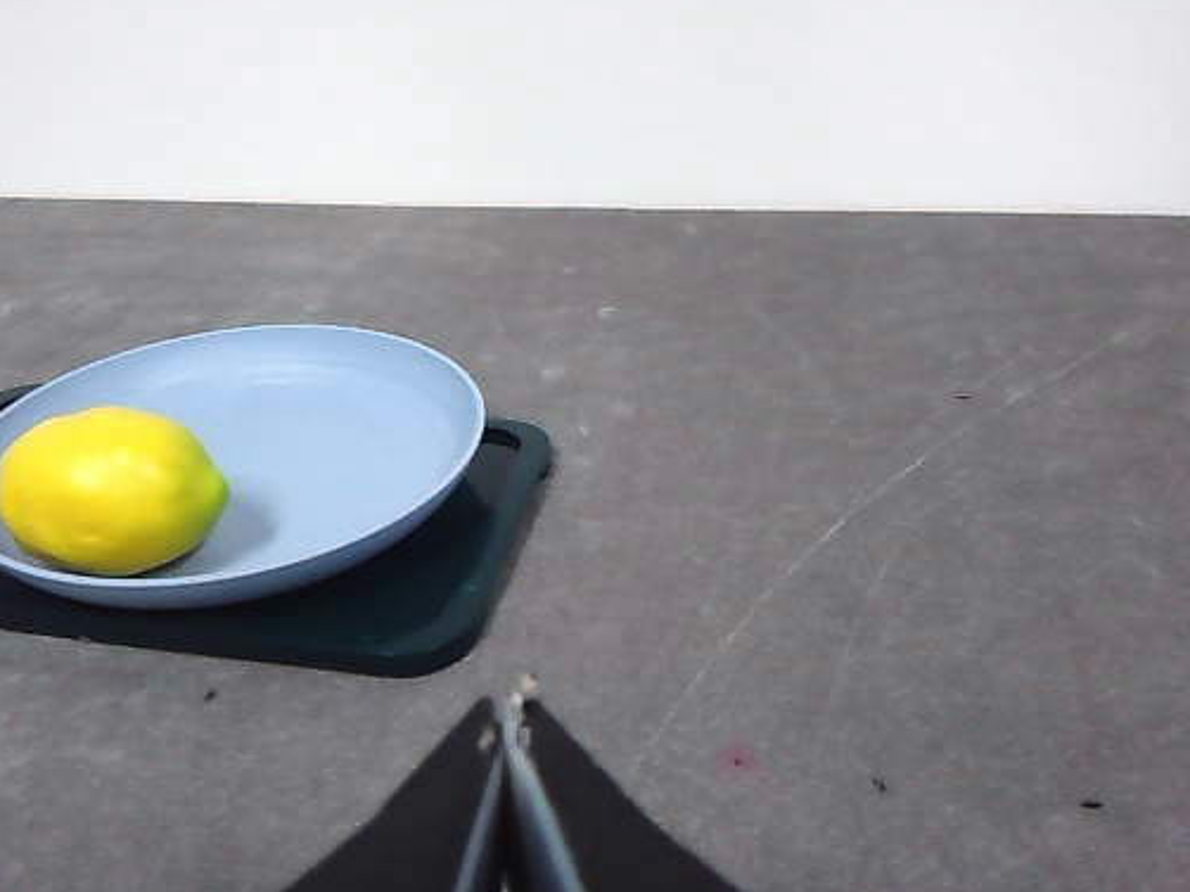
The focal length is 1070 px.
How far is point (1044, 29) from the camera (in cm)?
64.6
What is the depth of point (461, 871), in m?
0.089
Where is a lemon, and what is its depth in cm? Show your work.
Location: (110, 489)
Opposite edges: (111, 406), (111, 575)
Span in the image = 575 - 406 = 169 px
Physical span ≈ 5.6 cm
Distance from the camera = focal length · physical span / span in the image = 1070 · 5.6 / 169 = 35.5 cm
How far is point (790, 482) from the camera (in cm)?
42.0
